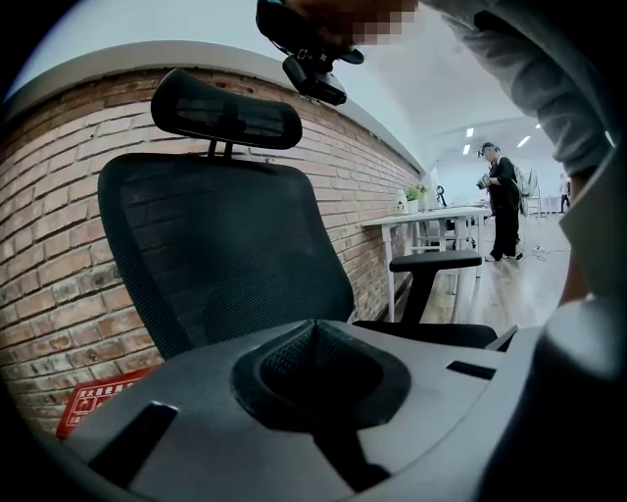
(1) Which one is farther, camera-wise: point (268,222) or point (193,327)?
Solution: Point (268,222) is the more distant one.
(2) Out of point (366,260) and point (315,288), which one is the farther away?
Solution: The more distant is point (366,260).
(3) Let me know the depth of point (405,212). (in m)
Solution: It's about 1.02 metres away.
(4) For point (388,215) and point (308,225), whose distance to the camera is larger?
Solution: Point (388,215) is further.
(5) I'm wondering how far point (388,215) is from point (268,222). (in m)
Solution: 1.12 metres
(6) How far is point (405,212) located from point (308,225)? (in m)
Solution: That's roughly 0.97 metres.
